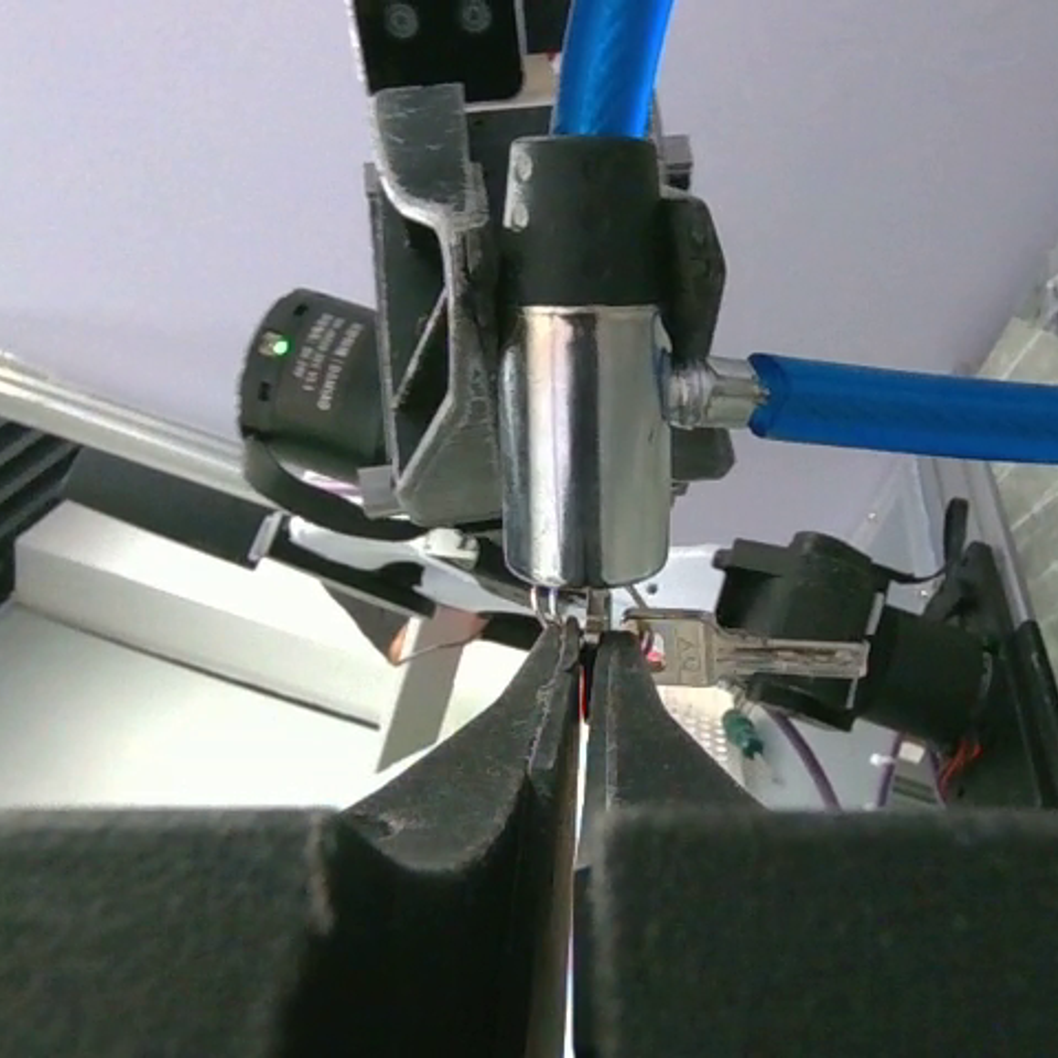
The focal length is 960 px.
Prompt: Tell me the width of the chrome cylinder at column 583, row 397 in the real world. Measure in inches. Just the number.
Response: 0.9

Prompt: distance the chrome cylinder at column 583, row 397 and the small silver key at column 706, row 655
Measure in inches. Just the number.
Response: 13.7

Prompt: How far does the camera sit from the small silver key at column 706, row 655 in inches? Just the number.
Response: 18.1

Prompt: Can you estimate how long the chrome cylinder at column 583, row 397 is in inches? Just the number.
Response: 1.5

